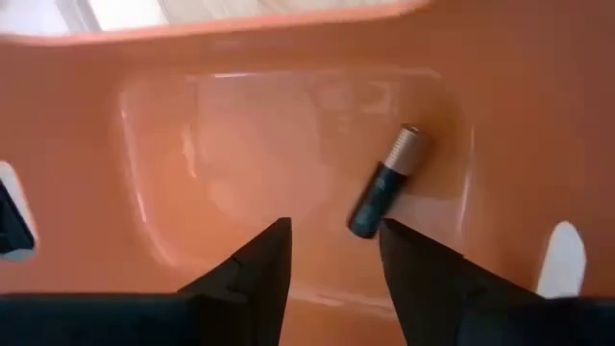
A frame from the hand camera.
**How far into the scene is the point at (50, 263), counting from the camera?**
approximately 0.150 meters

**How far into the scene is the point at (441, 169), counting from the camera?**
approximately 0.124 meters

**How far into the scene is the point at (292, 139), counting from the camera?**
approximately 0.145 meters

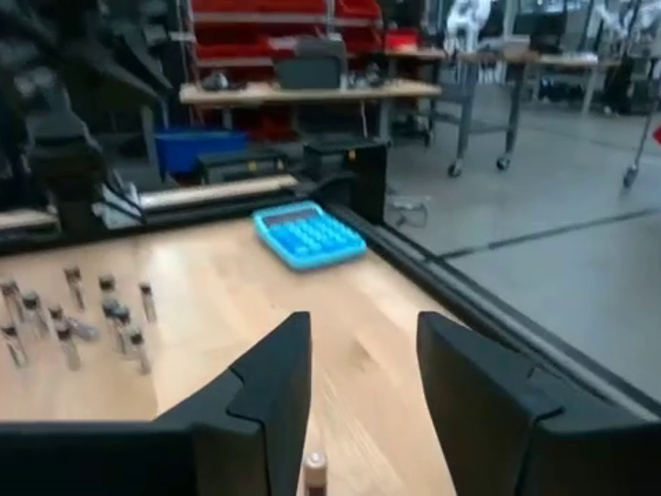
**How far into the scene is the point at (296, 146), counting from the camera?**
approximately 2.955 meters

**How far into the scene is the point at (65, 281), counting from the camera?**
approximately 0.528 meters

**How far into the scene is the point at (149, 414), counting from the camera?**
approximately 0.347 meters

